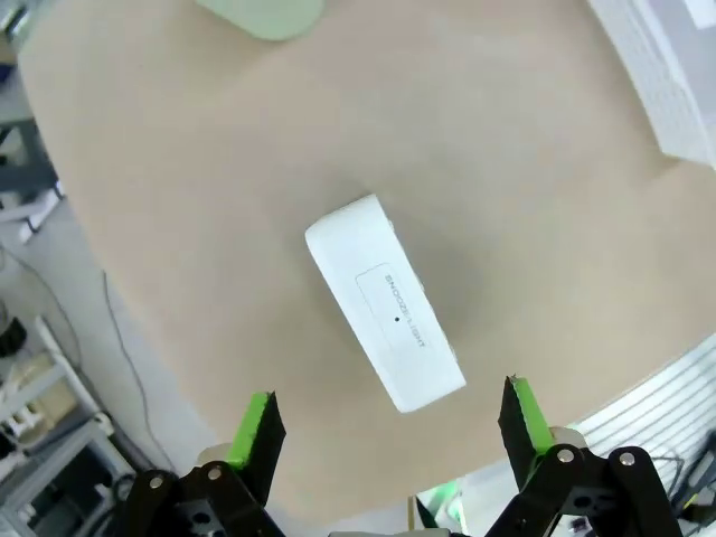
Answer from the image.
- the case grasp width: 48 millimetres.
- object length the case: 132 millimetres.
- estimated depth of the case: 231 millimetres.
